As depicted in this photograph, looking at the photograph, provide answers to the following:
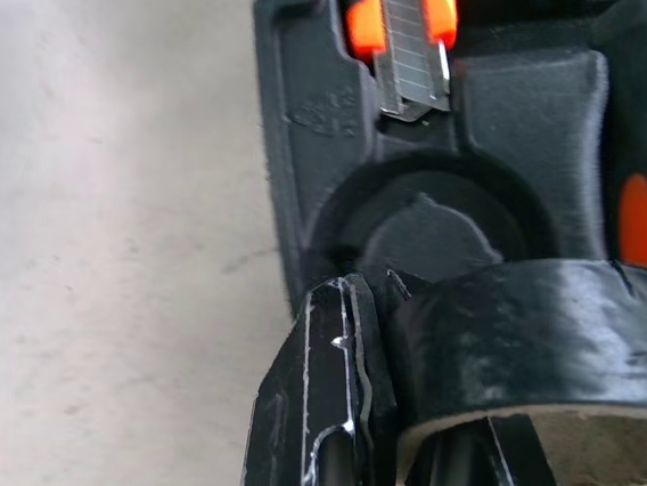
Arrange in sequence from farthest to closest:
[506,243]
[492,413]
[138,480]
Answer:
[138,480]
[506,243]
[492,413]

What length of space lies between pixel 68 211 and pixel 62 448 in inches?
2.82

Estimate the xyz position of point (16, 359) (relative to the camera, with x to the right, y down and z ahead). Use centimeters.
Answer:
(-9.5, 3.6, 13.8)

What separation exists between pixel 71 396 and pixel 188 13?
0.124m

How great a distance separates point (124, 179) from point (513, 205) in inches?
4.41

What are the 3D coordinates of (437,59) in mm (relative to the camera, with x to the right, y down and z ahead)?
(26, -42, 102)

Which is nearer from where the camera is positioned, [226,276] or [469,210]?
[469,210]

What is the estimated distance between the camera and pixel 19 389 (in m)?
0.137

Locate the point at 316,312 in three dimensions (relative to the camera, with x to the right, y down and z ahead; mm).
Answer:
(-1, 11, 72)

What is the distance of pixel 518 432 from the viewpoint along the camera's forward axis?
5.6 centimetres

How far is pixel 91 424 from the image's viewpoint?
0.132 m

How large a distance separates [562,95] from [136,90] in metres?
0.121

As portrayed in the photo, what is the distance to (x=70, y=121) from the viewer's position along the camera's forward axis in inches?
5.69

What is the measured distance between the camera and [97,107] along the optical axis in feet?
0.471

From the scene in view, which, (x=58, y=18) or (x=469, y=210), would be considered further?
(x=58, y=18)

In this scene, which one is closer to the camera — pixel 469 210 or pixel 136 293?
pixel 469 210

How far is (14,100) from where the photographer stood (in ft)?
0.487

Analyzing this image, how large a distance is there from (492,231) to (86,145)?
0.125 meters

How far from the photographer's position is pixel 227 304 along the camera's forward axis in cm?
13.0

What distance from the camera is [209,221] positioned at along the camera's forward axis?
0.440ft

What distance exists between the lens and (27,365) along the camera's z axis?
13.7 cm

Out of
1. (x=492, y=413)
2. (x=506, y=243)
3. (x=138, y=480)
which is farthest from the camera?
(x=138, y=480)
